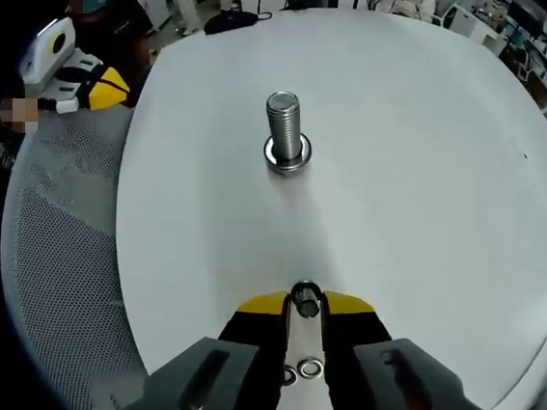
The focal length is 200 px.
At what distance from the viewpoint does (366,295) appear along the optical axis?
0.124 m

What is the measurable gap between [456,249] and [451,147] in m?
0.113

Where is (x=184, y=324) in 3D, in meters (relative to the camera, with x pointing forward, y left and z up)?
(0.132, 0.075, -0.096)

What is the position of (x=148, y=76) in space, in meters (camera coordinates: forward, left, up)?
(0.267, 0.242, 0.233)

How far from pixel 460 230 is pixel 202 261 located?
0.225 meters

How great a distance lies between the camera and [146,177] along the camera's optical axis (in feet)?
0.598

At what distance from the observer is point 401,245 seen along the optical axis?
130 millimetres

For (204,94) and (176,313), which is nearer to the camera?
(176,313)

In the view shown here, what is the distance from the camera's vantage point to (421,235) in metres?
0.130

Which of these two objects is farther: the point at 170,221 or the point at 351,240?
the point at 170,221

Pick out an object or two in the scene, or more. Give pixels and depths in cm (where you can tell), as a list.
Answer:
- small washer [306,302]: 11.2 cm
- ring-like flange [287,156]
- white table [429,195]: 13.8 cm
- grey mesh chair [62,262]
- threaded steel stud [285,125]: 11.5 cm

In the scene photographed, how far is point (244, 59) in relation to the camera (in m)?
0.229

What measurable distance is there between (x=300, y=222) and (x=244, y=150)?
0.262ft

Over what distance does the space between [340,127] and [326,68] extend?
0.101m

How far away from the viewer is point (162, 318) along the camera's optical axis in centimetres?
13.5

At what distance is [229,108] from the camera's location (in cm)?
19.5

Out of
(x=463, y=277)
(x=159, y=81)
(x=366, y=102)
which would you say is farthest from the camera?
(x=159, y=81)

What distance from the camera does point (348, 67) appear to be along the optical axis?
20.1 centimetres
